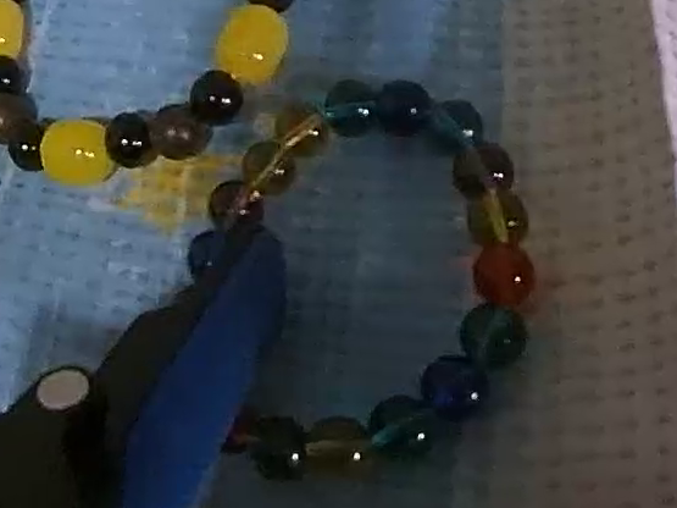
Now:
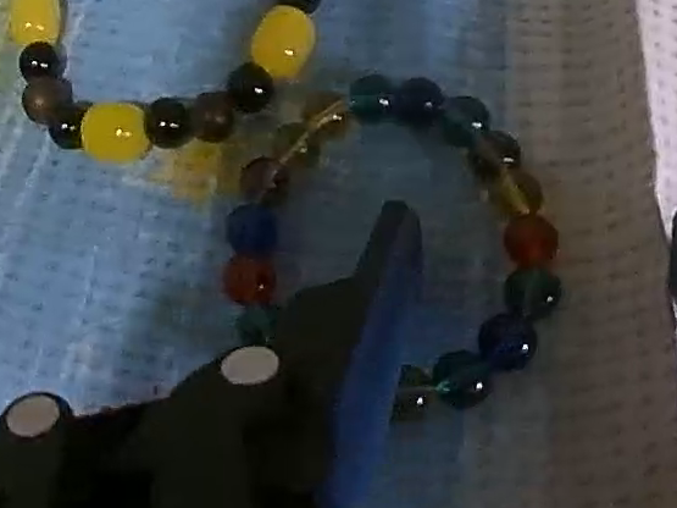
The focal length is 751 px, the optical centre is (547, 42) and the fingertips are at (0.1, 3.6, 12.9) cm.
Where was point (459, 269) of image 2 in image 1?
[453, 296]
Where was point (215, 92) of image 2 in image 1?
[179, 103]
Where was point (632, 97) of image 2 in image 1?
[646, 92]
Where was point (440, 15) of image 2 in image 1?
[430, 9]
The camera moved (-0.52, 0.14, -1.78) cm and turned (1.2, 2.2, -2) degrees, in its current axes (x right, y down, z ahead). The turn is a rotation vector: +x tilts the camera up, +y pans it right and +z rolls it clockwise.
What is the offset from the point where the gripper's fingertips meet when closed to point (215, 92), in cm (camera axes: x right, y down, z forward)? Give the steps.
Match in image 1: (179, 103)
Lens distortion: too large to triangulate
Depth ≈ 13.6 cm
Right of the camera ≈ -6.5 cm
Down from the camera ≈ 1.0 cm
From the fingertips = (right, down, depth) − fingertips = (-6.5, 1.0, 13.6) − (0.1, 3.6, 12.9) = (-6.6, -2.6, 0.7) cm
Between the fingers? no
